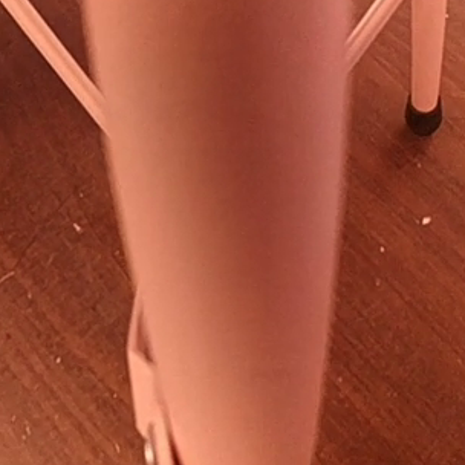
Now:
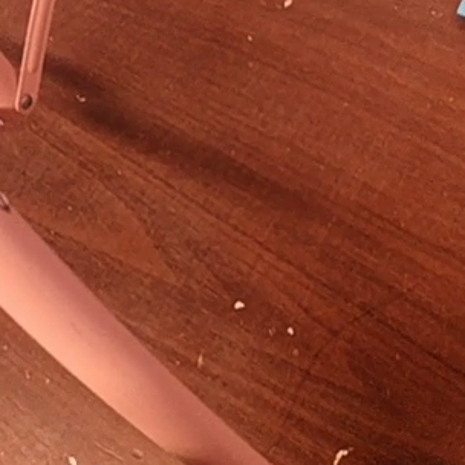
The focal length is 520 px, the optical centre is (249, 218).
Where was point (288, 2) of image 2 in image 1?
[426, 220]
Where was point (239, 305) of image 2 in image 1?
out of view
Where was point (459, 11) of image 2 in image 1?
out of view
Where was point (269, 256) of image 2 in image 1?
out of view
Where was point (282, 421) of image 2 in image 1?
out of view
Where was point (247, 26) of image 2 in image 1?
[381, 233]
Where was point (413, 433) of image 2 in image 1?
out of view
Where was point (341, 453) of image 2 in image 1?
out of view
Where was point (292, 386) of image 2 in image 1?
out of view
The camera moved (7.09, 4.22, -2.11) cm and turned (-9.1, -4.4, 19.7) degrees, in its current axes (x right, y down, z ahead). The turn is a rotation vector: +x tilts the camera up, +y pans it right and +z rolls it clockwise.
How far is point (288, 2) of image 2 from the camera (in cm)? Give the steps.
Match in image 1: (426, 220)
Lens distortion: too large to triangulate
Depth by eye ≈ 24.6 cm
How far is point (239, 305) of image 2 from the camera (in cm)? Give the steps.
Match in image 1: out of view, so can't triangulate
Depth by eye ≈ 19.3 cm
